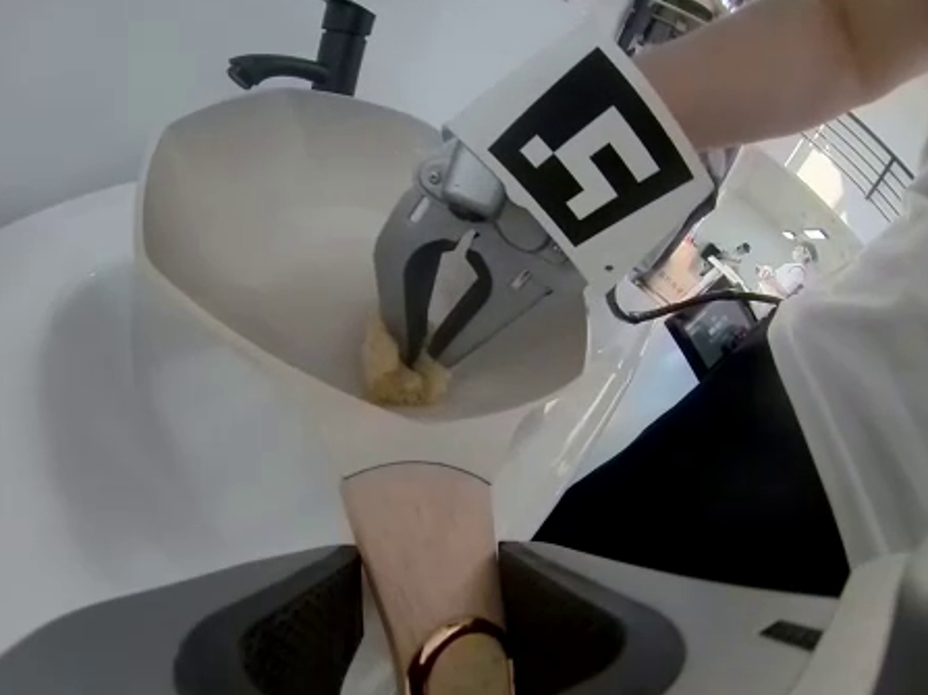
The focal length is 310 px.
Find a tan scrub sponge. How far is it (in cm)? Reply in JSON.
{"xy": [393, 384], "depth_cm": 18.8}
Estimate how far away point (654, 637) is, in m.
0.038
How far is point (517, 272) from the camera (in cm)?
15.6
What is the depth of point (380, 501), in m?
0.092
